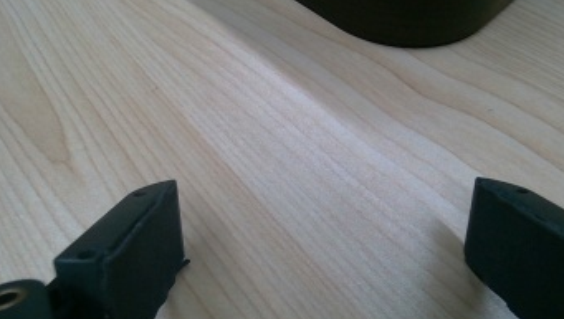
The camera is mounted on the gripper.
Which is farther away in this picture, the surface at <318, 266> or the surface at <278, 0>? Use a full sentence. Answer: Measured from the camera, the farther of the surface at <318, 266> and the surface at <278, 0> is the surface at <278, 0>.
Which is farther away in this picture, the surface at <361, 85> or the surface at <154, 293>? Use a full sentence. Answer: Measured from the camera, the farther of the surface at <361, 85> and the surface at <154, 293> is the surface at <361, 85>.
Which is farther away in this picture, the surface at <114, 7> or the surface at <415, 0>? Use a full sentence. Answer: Measured from the camera, the farther of the surface at <114, 7> and the surface at <415, 0> is the surface at <114, 7>.
How far back from the lens is the surface at <159, 169> (m)? Use a full sentence. Answer: The camera is separated from the surface at <159, 169> by 0.116 m.
Estimate the distance that separates the surface at <361, 85> and the surface at <159, 169>. I need it in m. Use a full sentence. Answer: From the surface at <361, 85> to the surface at <159, 169> it is 0.076 m.
Taking depth into account, what's the distance between the surface at <154, 293> and the surface at <318, 266> (m)? Reply in plain English. Answer: Straight-line distance, the surface at <154, 293> to the surface at <318, 266>: 0.044 m.
